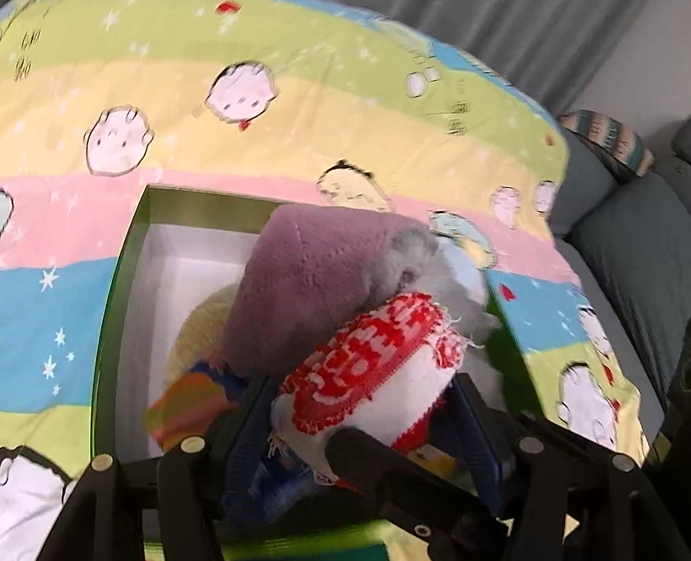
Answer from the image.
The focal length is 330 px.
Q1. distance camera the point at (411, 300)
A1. approx. 4.4 in

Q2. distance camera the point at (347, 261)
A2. approx. 4.9 in

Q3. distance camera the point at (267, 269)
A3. approx. 5.2 in

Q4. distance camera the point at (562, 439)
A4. approx. 4.1 in

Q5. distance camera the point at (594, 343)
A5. approx. 17.1 in

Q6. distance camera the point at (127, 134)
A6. approx. 10.5 in

